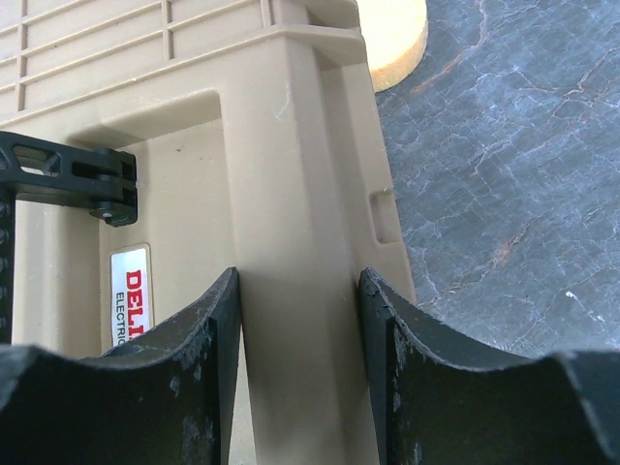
Taking depth into account, what's the distance between the point at x=330, y=32 and the point at x=465, y=77? Use cm. Number only.
24.4
Find the distance between the point at x=405, y=202 and the point at x=215, y=415. Use cm. Number only.
28.3
How far back is the point at x=405, y=202 relative to the point at x=304, y=168, as seen by the camera? Use cm. Number only.
20.5
Say whether the point at x=215, y=415 sits closer to the lens than the point at x=377, y=347 does.
yes
depth of the point at x=332, y=318
Use cm. Number only.
13.0
What's the depth of the point at x=465, y=77 in this frame? Use cm. Number only.
34.4
